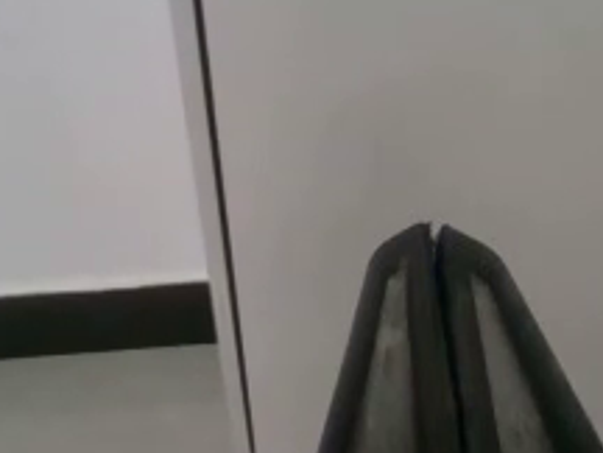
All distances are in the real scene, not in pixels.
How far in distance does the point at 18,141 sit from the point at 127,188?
0.288 ft

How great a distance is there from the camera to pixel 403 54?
1.224ft

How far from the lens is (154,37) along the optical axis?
0.66 m

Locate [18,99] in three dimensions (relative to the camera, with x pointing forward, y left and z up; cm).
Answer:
(68.8, 20.4, 9.1)

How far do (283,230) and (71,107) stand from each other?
1.087 ft

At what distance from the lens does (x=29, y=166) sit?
0.72 m

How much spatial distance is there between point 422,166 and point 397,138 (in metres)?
0.02

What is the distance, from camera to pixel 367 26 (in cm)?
36.3

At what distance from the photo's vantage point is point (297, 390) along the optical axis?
0.49m

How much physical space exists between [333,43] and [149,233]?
1.417 feet

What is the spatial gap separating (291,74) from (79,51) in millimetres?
339

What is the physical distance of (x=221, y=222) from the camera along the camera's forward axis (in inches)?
16.00

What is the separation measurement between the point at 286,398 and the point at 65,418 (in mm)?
349

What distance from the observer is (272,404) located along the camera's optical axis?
0.49 m

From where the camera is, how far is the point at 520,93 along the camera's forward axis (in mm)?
392

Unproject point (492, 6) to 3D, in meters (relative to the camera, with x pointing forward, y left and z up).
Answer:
(0.365, -0.076, 0.086)

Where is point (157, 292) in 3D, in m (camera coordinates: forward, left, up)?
(0.798, 0.123, -0.057)

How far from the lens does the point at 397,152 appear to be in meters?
0.40
